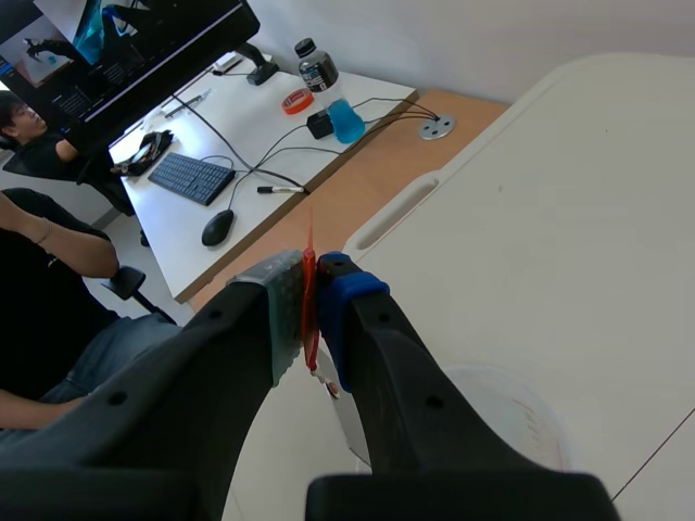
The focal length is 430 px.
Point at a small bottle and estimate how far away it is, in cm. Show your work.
Location: (319, 73)
Edges: (302, 40), (354, 142)
Size in the image = √((354 − 302)² + (142 − 40)²) = 114 px
Real size ≈ 23.3 cm
Distance from the camera = focal length × real size / size in the image = 430 × 23.3 / 114 = 87.9 cm
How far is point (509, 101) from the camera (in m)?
0.797
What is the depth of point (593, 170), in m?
0.347
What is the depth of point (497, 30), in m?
0.696
